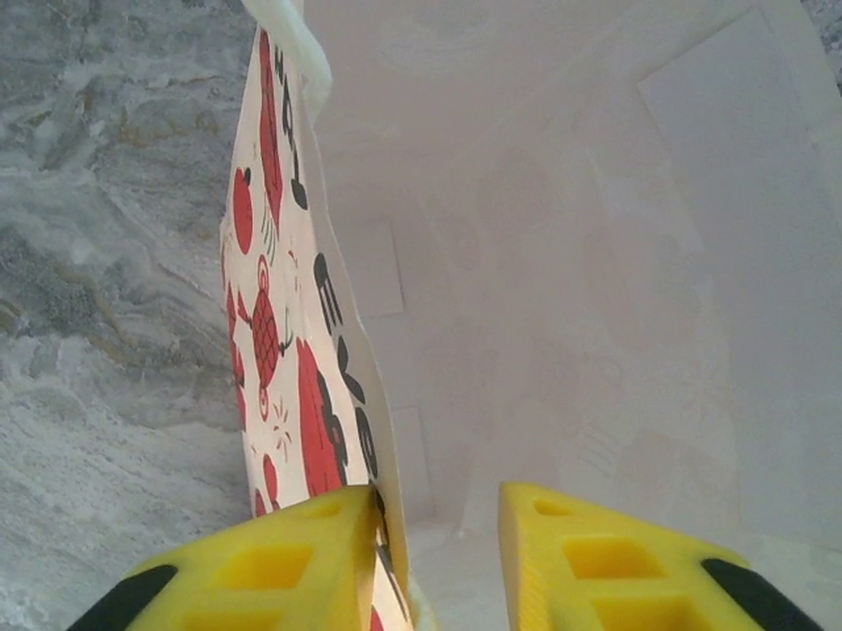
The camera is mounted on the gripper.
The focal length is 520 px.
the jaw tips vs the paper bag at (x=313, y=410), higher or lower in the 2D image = lower
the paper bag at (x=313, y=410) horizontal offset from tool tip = 1 inch left
